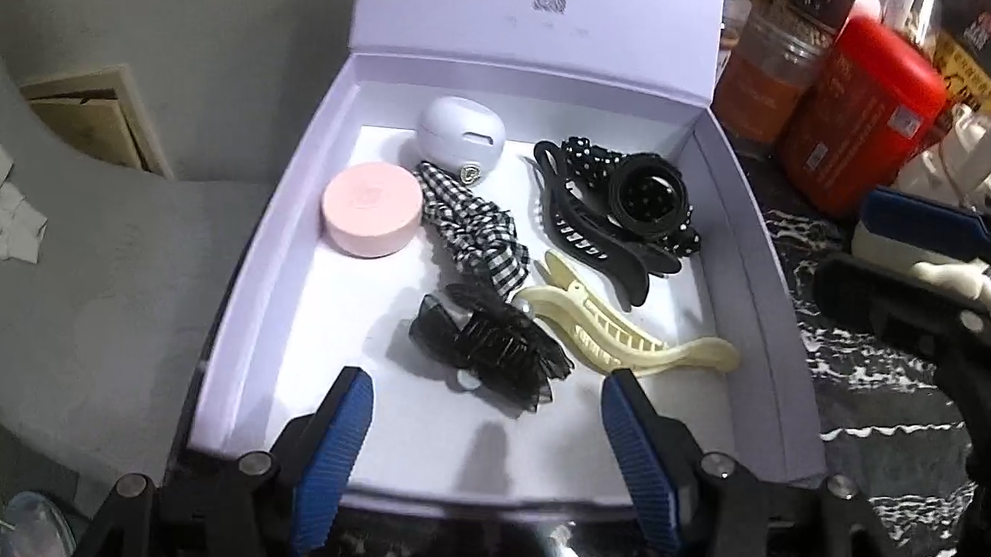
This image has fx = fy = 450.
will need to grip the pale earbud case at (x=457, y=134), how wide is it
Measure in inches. 1.9
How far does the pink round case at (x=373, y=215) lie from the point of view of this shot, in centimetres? 21.1
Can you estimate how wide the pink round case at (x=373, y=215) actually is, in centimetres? 5.0
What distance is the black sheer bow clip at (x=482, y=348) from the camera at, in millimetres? 170
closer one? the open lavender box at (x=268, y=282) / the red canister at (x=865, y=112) open lavender box
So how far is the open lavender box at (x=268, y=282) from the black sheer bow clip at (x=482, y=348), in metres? 0.089
